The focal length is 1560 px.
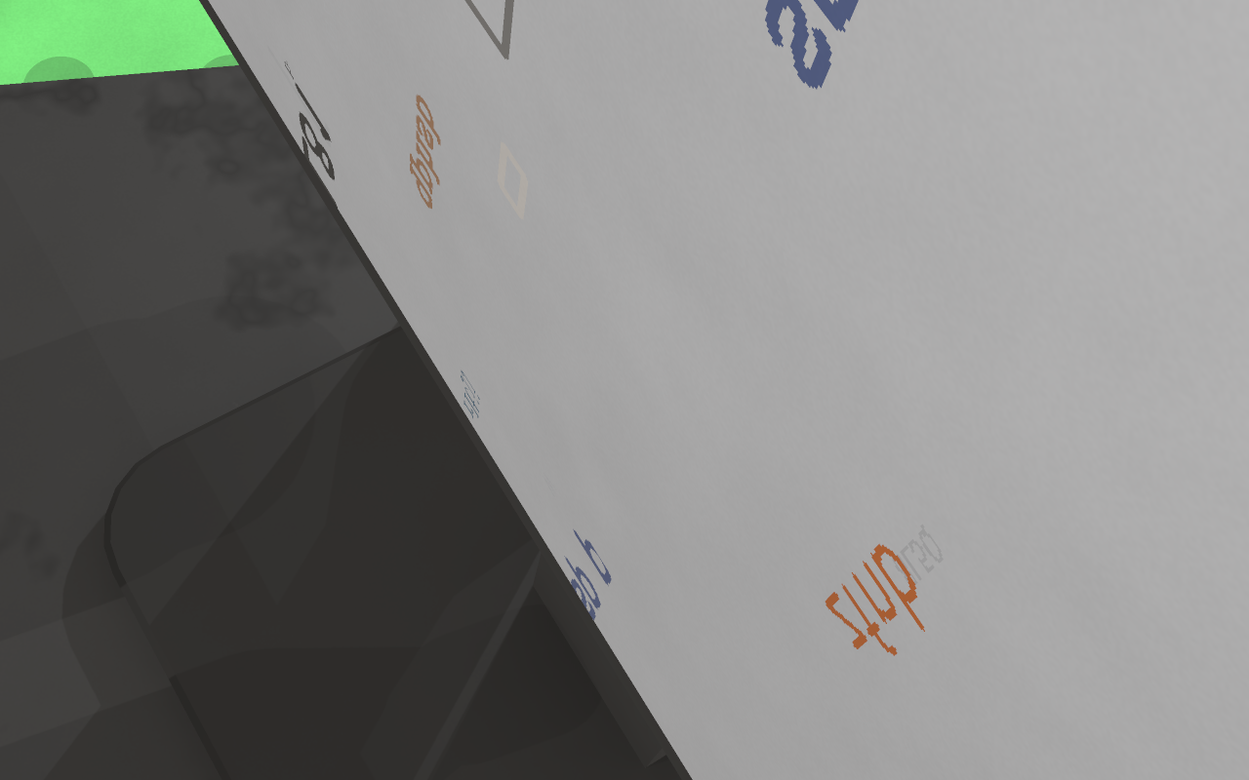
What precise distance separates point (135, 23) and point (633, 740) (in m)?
0.262

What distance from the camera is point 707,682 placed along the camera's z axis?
26.5cm

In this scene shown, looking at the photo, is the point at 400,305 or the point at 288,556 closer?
the point at 400,305

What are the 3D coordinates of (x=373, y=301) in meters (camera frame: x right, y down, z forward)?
(-0.071, -0.025, 0.443)

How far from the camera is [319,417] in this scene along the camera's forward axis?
0.418 meters

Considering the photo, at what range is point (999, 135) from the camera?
0.119 meters

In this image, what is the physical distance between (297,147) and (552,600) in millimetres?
128

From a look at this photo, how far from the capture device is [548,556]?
0.329 metres

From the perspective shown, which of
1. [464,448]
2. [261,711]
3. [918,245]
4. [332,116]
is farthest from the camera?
[464,448]

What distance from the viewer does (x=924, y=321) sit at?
0.143 m

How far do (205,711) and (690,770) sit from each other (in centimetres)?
14.0

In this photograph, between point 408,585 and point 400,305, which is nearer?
point 400,305

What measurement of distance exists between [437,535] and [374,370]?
50 millimetres

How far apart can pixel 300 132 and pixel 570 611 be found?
0.132m

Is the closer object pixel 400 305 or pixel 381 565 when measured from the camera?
pixel 400 305

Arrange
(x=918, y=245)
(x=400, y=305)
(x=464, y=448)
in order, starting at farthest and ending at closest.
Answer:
(x=464, y=448) → (x=400, y=305) → (x=918, y=245)

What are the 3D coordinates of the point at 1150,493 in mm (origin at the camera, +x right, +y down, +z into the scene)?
(42, 8, 124)

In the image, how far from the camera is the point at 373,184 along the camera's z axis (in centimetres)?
30.6

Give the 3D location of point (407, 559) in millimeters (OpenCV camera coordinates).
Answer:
(-57, 44, 406)

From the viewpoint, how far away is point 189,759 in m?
0.390

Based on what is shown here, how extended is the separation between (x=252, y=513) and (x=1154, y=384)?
12.63 inches

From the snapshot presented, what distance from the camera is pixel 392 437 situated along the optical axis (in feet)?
1.371

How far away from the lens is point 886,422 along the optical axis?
15.9cm
